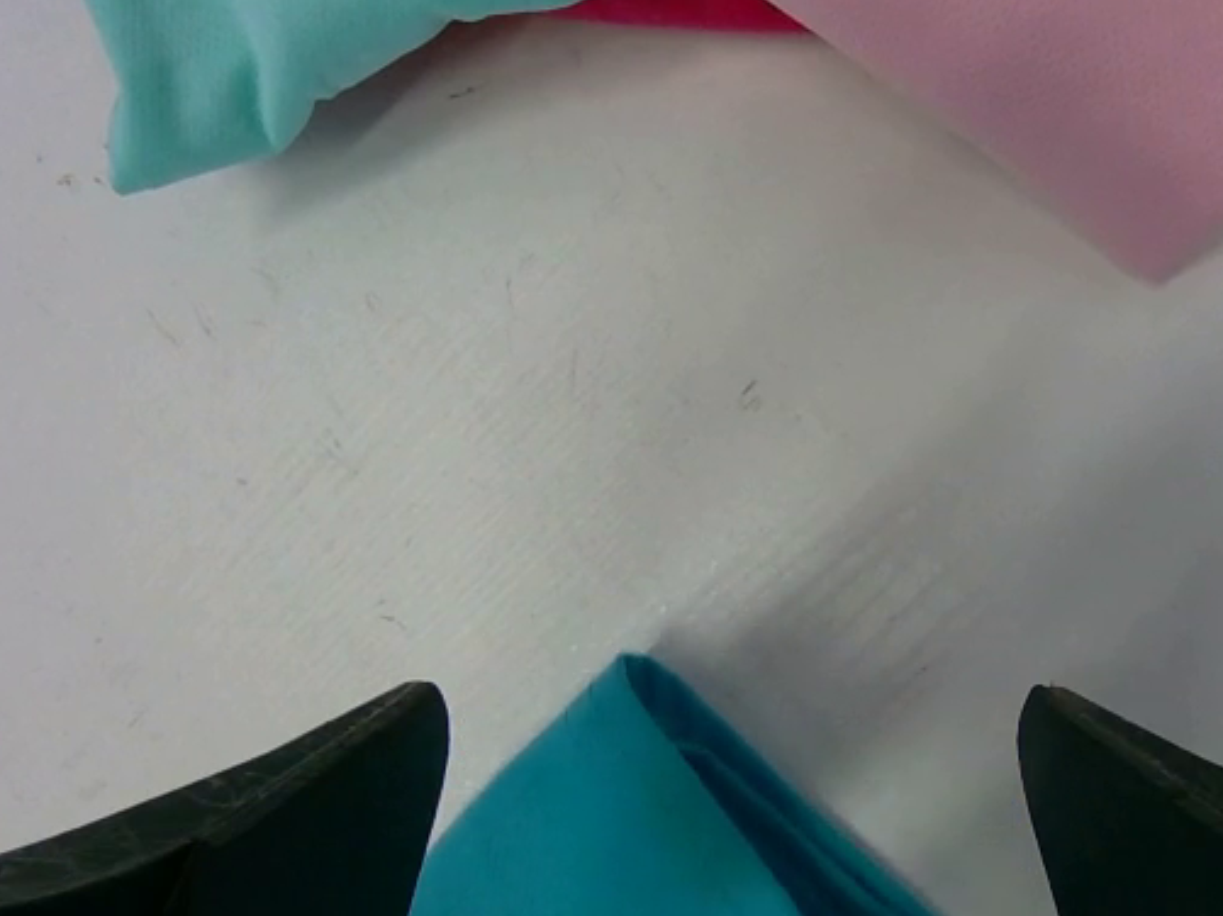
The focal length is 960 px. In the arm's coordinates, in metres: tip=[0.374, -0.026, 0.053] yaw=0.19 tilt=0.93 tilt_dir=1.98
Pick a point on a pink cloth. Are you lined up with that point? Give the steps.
Pink cloth: at (1141, 105)
Spot straight below the gripper: (790, 668)
Gap right in the picture ≈ 0.066 m
Gap up in the picture ≈ 0.094 m
Picture right, in the arm's axes = (cos(yaw), sin(yaw)) = (cos(0.19), sin(0.19)) = (0.982, 0.189)
Picture up, in the arm's axes = (-sin(yaw), cos(yaw)) = (-0.189, 0.982)
Move = gap right × picture right + gap up × picture up = 0.066 × (0.982, 0.189) + 0.094 × (-0.189, 0.982) = (0.047, 0.105) m
Goal = tip + move = (0.374, -0.026) + (0.047, 0.105) = (0.421, 0.079) m
Distance to move = √(0.047² + 0.105²) = 0.115 m
Lined up (within 0.02 m)? 0.115 ≥ 0.02, so no
